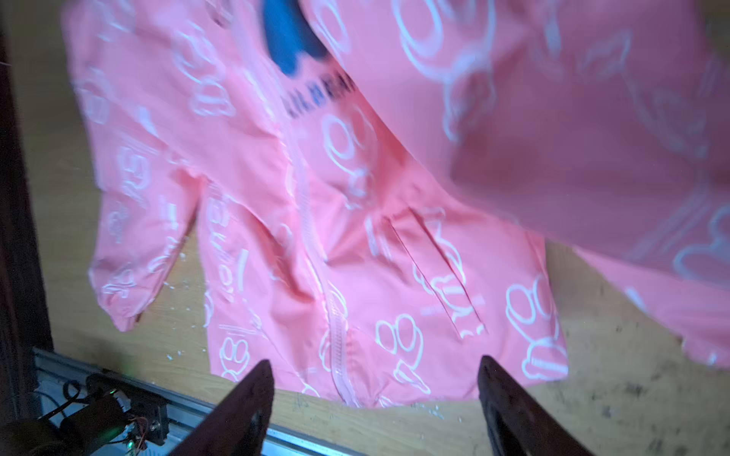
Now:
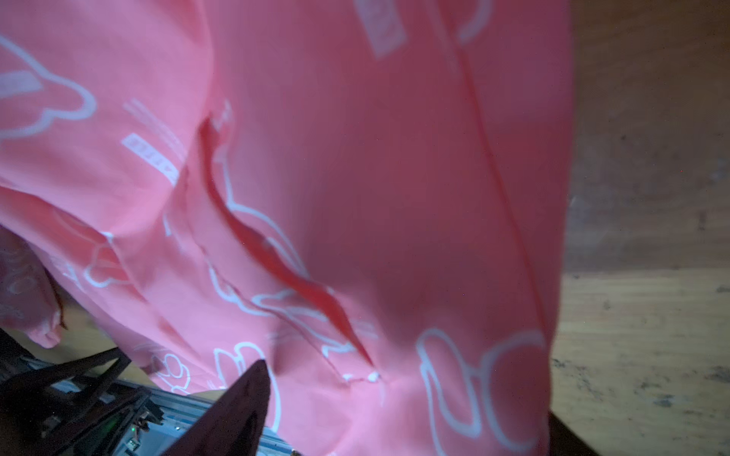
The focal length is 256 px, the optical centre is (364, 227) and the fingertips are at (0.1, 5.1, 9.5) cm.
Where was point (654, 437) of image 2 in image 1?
[606, 448]
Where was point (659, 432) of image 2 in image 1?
[608, 443]
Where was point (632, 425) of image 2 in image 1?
[591, 437]
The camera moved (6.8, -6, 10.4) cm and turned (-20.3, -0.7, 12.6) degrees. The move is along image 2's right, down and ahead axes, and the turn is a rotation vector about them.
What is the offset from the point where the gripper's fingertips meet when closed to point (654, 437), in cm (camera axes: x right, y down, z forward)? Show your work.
In image 1: (606, 448)
Lens distortion: small
Without the rotation = (606, 448) rotated by (20.3, 0.7, -12.6) degrees = (598, 280)
Disparity in y = 280 - 437 = -157 px
Pixels from centre = 280 - 227 = 53 px
Depth = (focal length · move down - pixels from centre · move ahead) / disparity = (256 · (-6) - 53 · 10.4) / (-157) = (-1536 - 551.2) / (-157) = -2087.2 / (-157) = 13.3 cm
Right of the camera ≈ 15.2 cm
Down from the camera ≈ 10.3 cm
Offset = (right, down, depth) - fingertips = (15.2, 10.3, 13.3) - (0.1, 5.1, 9.5) = (15.1, 5.2, 3.8) cm
Is that point where the fingertips would close? no
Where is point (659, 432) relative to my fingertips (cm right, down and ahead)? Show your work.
In image 1: (608, 443)
Lens distortion: small
Without the rotation = (608, 443) rotated by (20.3, 0.7, -12.6) degrees = (600, 276)
Disparity in y = 276 - 432 = -156 px
Pixels from centre = 276 - 227 = 49 px
Depth = (focal length · move down - pixels from centre · move ahead) / disparity = (256 · (-6) - 49 · 10.4) / (-156) = (-1536 - 509.6) / (-156) = -2045.6 / (-156) = 13.1 cm
Right of the camera ≈ 15.2 cm
Down from the camera ≈ 9.8 cm
Offset = (right, down, depth) - fingertips = (15.2, 9.8, 13.1) - (0.1, 5.1, 9.5) = (15.1, 4.7, 3.6) cm
Is that point where the fingertips would close? no
